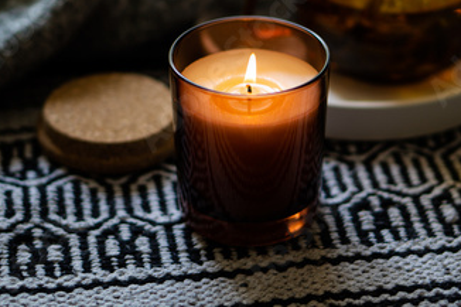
| the round cork coaster located at <108, 123> distance from lens | 59.9 centimetres. |
| the spot at <88, 194> depth estimate | 58.0 centimetres. |
| camera depth of the brown glass candle jar located at <249, 128> | 51.3 centimetres. |
| the round ceramic plate located at <436, 89> camera distance | 61.7 centimetres. |
| the round cork coaster located at <108, 123> to the brown glass candle jar located at <249, 128> dist | 11.3 centimetres. |
